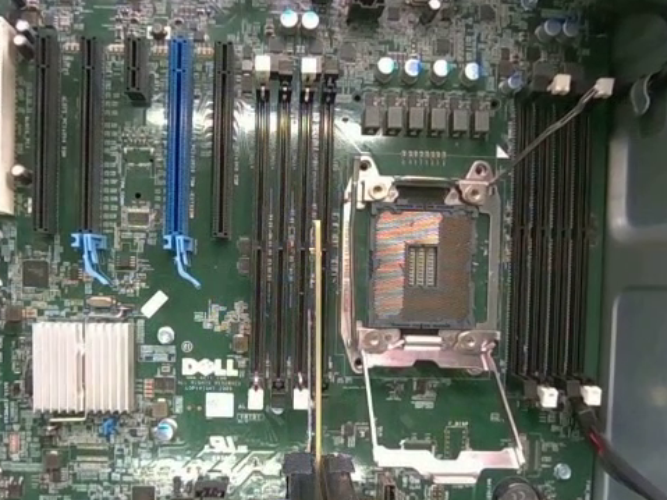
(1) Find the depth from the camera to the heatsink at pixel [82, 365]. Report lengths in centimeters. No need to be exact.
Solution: approximately 26 cm
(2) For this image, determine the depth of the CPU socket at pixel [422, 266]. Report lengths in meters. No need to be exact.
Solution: approximately 0.26 m
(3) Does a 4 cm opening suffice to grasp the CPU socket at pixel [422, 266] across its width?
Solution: no
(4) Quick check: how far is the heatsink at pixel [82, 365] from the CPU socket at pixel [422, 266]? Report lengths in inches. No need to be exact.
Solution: approximately 7 in
